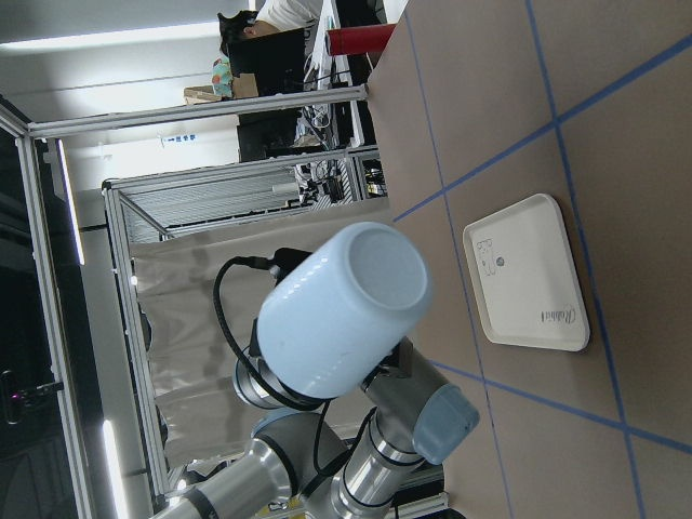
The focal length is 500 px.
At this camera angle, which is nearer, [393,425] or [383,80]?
[393,425]

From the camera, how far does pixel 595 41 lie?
0.554 meters

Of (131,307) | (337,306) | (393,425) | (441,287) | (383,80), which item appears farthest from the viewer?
(131,307)

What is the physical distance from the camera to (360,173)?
205.6 centimetres

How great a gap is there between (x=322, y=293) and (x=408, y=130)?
2.959 feet

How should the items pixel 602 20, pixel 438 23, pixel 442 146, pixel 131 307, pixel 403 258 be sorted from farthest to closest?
1. pixel 131 307
2. pixel 442 146
3. pixel 438 23
4. pixel 602 20
5. pixel 403 258

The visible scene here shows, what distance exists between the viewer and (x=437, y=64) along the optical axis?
95.9 centimetres

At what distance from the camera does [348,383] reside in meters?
0.401

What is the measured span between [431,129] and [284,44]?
4.209ft

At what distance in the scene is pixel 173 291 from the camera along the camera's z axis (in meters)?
1.886

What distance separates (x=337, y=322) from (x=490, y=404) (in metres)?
0.751

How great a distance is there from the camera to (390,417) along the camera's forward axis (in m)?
0.496

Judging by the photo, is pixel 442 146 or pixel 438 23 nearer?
pixel 438 23

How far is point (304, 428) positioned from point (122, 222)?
1.580m

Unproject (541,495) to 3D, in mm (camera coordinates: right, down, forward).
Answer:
(335, 412, 864)

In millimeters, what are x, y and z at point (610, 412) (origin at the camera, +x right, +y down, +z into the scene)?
(340, 200, 645)

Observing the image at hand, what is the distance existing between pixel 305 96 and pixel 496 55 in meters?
0.748

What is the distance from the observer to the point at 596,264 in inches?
24.41

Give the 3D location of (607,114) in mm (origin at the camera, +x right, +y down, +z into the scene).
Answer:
(290, -160, 556)

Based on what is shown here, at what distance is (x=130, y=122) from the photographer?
1.329 meters

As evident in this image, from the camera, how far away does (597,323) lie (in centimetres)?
63.8

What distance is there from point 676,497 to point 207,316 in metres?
1.623

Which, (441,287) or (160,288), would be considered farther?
(160,288)
